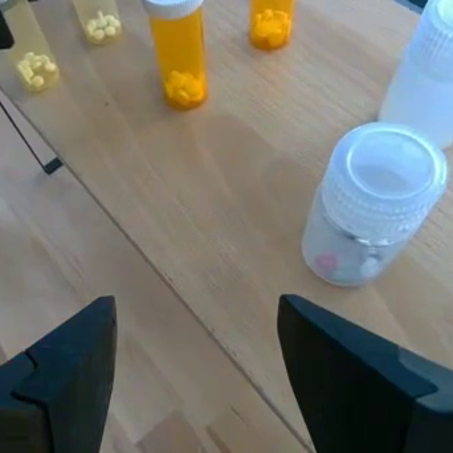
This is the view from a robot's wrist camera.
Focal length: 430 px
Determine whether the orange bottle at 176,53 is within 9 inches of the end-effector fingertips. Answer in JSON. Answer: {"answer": true}
